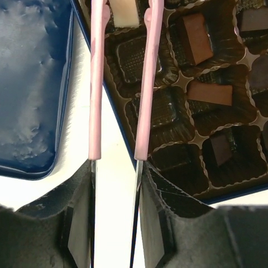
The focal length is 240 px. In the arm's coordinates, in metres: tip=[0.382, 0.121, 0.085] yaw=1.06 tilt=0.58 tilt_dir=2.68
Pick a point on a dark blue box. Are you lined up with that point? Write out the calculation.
Dark blue box: at (185, 167)
Going straight down, the gripper lands at: (120, 127)
Error right in the picture ≈ 0.060 m
Error up in the picture ≈ -0.034 m
Picture right, in the arm's axes = (cos(yaw), sin(yaw)) = (cos(1.06), sin(1.06)) = (0.489, 0.872)
Picture up, in the arm's axes = (-sin(yaw), cos(yaw)) = (-0.872, 0.489)
Move = error right × picture right + error up × picture up = 0.060 × (0.489, 0.872) + (-0.034) × (-0.872, 0.489) = (0.059, 0.036) m
Goal = tip + move = (0.382, 0.121) + (0.059, 0.036) = (0.441, 0.157) m
Distance to move = √(0.059² + 0.036²) = 0.069 m
Lined up (within 0.02 m)? 0.069 ≥ 0.02, so no
